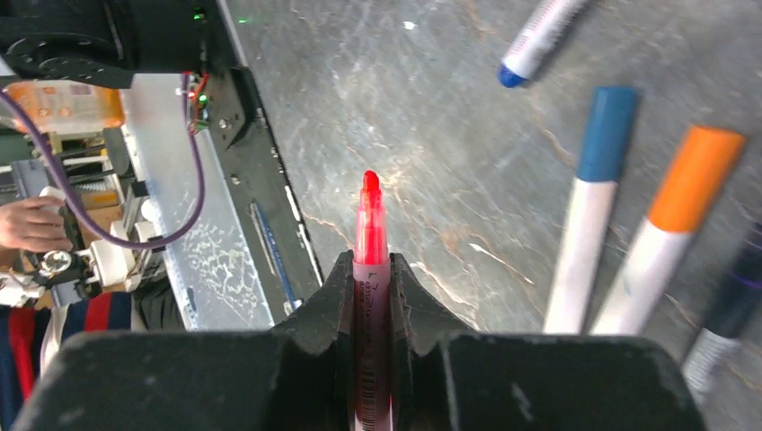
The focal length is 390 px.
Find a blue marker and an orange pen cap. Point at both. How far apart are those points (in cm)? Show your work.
Blue marker: at (536, 40), depth ≈ 13.2 cm
Orange pen cap: at (713, 145), depth ≈ 10.6 cm
Difference across the image ≈ 5.6 cm
Depth difference = 13.2 - 10.6 = 2.6 cm
Straight-line distance = √(difference across the image² + depth difference²) = √(5.6² + 2.6²) = 6.2 cm
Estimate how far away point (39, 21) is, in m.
0.25
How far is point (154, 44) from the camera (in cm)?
30.6
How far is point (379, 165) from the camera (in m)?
0.22
